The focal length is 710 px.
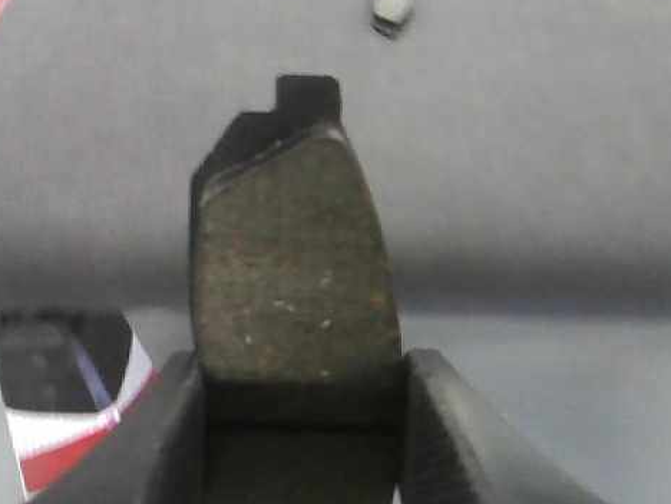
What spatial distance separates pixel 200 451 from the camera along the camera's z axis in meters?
0.113

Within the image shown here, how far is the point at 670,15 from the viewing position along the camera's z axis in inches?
24.69

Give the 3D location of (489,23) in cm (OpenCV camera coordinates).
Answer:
(13.2, -19.6, 60.9)

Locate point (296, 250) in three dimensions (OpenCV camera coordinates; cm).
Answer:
(-0.7, 0.0, 11.7)

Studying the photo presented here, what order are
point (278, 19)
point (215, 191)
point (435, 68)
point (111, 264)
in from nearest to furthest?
1. point (215, 191)
2. point (111, 264)
3. point (435, 68)
4. point (278, 19)

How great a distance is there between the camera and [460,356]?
1.406m

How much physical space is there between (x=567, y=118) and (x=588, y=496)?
1.556 ft

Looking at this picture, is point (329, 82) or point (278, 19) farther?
point (278, 19)

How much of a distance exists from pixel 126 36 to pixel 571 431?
3.457 feet

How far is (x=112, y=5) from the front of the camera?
0.616 m

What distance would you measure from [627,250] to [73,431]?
50.4 cm

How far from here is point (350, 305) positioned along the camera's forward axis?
0.118 meters

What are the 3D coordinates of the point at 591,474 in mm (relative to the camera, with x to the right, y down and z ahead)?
(427, 371, 1236)

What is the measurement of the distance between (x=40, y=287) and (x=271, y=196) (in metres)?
0.392

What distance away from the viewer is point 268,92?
53.7 cm

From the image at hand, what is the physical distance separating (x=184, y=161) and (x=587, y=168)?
271 millimetres

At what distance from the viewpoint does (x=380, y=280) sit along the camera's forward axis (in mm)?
118

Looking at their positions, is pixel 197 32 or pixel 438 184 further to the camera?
pixel 197 32

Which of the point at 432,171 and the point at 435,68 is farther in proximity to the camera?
the point at 435,68

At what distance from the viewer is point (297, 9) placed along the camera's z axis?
0.620 m

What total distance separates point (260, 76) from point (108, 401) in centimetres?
32.1

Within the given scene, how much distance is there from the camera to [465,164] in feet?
1.585

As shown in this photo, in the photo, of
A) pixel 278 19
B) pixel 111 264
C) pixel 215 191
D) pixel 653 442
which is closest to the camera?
pixel 215 191
